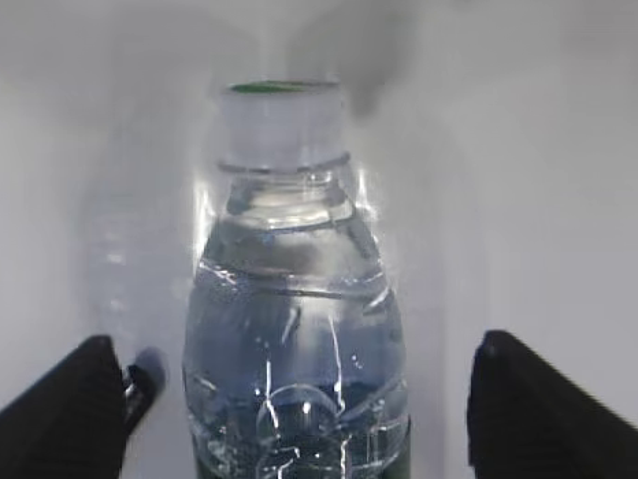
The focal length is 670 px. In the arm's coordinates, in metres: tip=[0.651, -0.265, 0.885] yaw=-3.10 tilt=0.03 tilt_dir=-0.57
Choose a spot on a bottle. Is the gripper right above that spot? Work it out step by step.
Bottle: at (295, 387)
Spot straight below the gripper: (293, 256)
Offset right in the image ≈ 0.001 m
Offset up in the image ≈ -0.029 m
Image right, in the arm's axes = (cos(yaw), sin(yaw)) = (cos(-3.10), sin(-3.10)) = (-0.999, -0.042)
Image up, in the arm's axes = (-sin(yaw), cos(yaw)) = (0.042, -0.999)
Move = offset right × image right + offset up × image up = 0.001 × (-0.999, -0.042) + (-0.029) × (0.042, -0.999) = (-0.002, 0.029) m
Target = tip + move = (0.651, -0.265) + (-0.002, 0.029) = (0.649, -0.236) m
Distance to move = √((-0.002)² + 0.029²) = 0.029 m
Lined up (within 0.02 m)? 0.029 ≥ 0.02, so no
